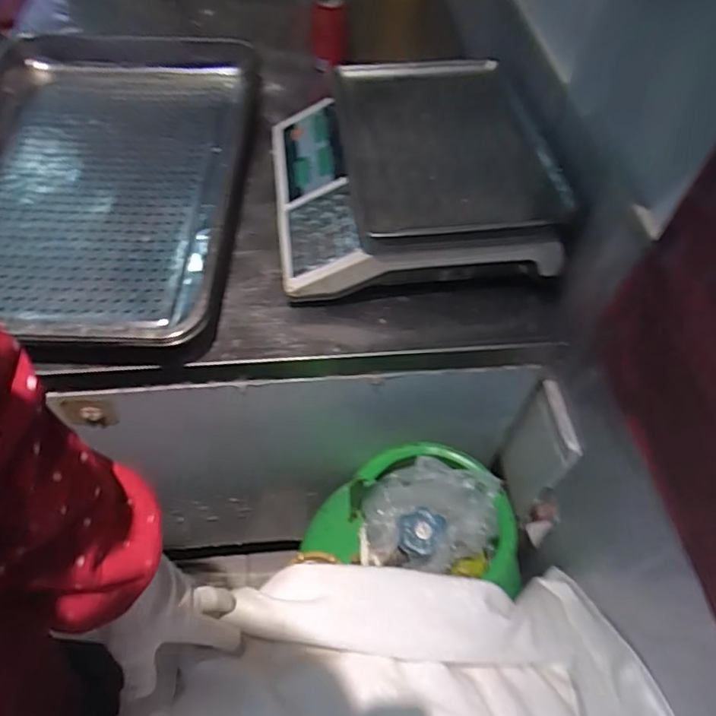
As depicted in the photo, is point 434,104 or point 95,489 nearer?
point 95,489

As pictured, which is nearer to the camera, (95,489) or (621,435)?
(95,489)

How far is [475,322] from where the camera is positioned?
0.703 meters

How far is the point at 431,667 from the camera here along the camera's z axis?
551 millimetres

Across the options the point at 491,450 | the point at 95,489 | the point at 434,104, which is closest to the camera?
the point at 95,489

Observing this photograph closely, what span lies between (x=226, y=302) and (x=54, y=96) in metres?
0.498

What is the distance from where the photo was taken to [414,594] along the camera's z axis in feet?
1.874

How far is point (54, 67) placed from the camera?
2.852ft

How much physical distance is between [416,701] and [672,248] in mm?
460

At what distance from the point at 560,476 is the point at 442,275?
0.313 metres

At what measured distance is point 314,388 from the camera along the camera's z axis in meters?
0.669

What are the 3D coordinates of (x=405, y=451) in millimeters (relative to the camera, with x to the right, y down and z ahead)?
(57, 112, 676)

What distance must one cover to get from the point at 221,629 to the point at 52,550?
22.6cm

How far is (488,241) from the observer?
0.612 metres

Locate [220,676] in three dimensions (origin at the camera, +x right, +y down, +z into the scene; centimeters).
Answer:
(-14.0, 32.5, 57.7)

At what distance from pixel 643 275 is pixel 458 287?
0.761 feet

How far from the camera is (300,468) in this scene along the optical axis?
84.5cm

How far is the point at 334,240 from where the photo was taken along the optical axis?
0.639 m

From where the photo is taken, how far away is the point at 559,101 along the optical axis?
0.643 metres

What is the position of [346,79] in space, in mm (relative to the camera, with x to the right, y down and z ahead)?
(-17, -390, 790)

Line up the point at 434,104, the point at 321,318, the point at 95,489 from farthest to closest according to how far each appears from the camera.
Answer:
the point at 434,104, the point at 321,318, the point at 95,489

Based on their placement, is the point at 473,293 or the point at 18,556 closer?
the point at 18,556

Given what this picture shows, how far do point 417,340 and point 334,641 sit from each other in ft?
1.137
